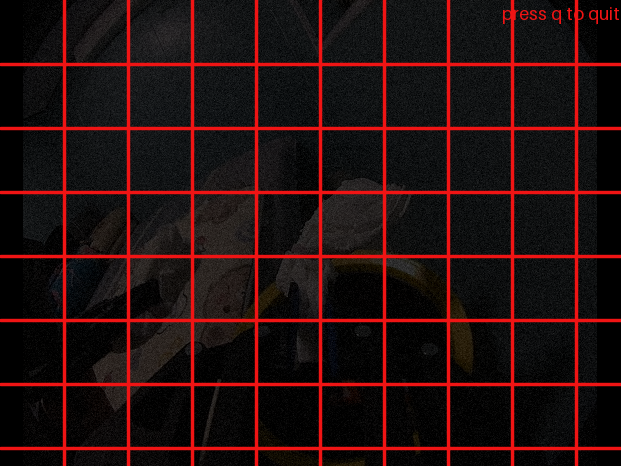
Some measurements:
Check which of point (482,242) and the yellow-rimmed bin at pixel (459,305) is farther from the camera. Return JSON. {"estimate": "point (482,242)"}
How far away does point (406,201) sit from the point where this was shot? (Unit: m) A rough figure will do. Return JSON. {"estimate_m": 0.14}
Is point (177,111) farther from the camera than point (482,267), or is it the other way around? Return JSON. {"estimate": "point (177,111)"}
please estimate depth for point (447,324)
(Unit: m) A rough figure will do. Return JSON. {"estimate_m": 0.18}
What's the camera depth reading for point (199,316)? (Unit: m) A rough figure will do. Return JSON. {"estimate_m": 0.35}
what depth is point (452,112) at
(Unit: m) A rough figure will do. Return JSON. {"estimate_m": 0.19}
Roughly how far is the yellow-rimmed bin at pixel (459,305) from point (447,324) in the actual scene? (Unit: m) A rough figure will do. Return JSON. {"estimate_m": 0.02}
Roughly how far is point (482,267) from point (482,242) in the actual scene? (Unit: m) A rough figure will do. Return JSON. {"estimate_m": 0.04}
